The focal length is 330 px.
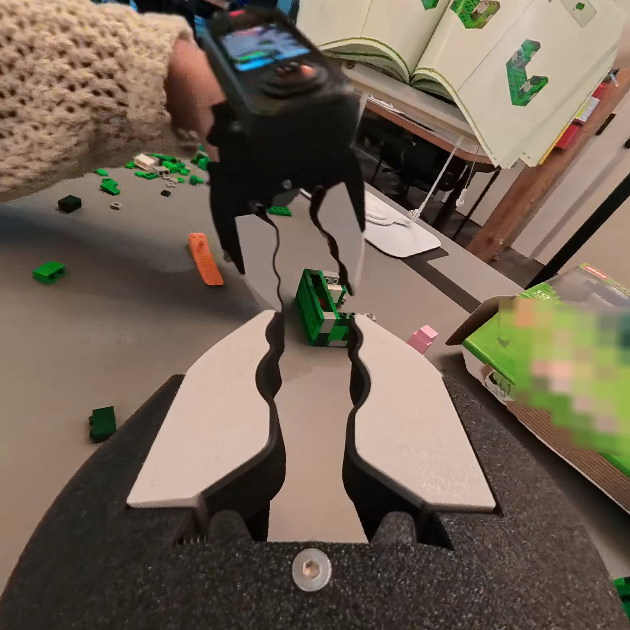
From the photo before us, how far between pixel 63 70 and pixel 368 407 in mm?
257

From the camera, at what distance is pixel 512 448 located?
71 mm

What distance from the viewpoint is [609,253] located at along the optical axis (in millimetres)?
2959

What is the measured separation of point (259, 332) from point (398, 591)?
0.266 feet

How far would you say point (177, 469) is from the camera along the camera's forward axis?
0.065 meters

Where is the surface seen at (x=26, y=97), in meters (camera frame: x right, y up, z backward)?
(-0.168, 0.124, -0.203)

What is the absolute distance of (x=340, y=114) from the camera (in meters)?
0.129

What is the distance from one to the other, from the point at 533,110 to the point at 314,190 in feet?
1.100

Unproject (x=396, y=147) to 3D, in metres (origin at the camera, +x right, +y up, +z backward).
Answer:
(0.421, 0.851, -1.790)

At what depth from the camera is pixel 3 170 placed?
8.40 inches

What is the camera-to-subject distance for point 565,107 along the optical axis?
0.403m

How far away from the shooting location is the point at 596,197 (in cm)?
295.3

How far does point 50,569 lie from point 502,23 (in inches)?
20.92

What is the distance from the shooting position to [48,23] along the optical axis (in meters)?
0.199

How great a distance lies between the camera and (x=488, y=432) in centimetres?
7.5

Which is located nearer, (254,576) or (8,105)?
(254,576)

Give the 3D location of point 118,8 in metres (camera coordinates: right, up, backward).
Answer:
(-0.118, 0.181, -0.214)

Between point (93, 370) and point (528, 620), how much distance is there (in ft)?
0.728

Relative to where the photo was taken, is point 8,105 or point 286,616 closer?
point 286,616

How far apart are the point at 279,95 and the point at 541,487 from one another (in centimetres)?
13.9
